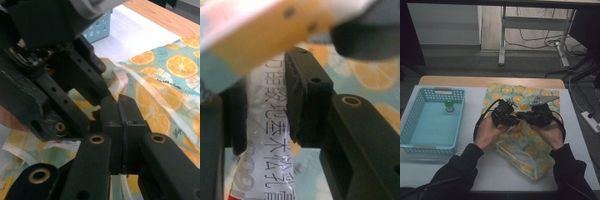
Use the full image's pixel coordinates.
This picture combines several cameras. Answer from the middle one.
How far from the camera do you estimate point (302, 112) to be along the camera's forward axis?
0.084m

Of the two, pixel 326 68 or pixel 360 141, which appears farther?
pixel 326 68

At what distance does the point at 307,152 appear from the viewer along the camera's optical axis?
17.6cm

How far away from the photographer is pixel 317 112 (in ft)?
0.282

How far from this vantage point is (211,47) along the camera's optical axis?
7.0 centimetres

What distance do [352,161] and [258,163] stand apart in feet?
0.115

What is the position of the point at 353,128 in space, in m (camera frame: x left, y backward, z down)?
(-0.014, -0.072, 0.008)

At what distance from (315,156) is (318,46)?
92 millimetres

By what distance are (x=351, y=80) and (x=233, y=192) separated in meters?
0.147

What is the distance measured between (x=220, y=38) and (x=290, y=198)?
0.201ft

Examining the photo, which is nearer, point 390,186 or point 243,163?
point 390,186

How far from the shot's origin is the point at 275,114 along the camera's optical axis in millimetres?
94

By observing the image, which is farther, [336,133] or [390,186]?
[336,133]

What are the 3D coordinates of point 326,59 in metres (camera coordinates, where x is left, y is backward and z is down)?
(-0.021, -0.207, -0.034)

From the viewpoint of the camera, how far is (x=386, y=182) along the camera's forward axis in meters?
0.055

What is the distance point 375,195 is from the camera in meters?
0.057

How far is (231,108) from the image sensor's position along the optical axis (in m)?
0.080

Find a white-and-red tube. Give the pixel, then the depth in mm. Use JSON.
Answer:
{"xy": [268, 168], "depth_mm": 87}
